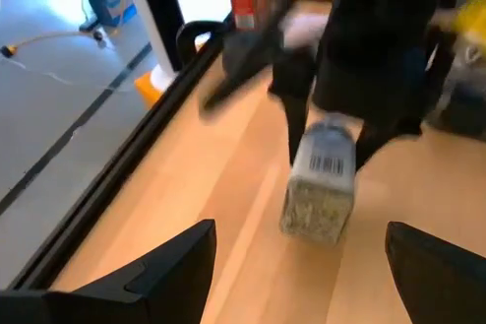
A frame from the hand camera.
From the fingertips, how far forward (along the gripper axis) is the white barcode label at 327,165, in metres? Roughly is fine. 0.11
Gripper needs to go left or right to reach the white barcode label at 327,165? right
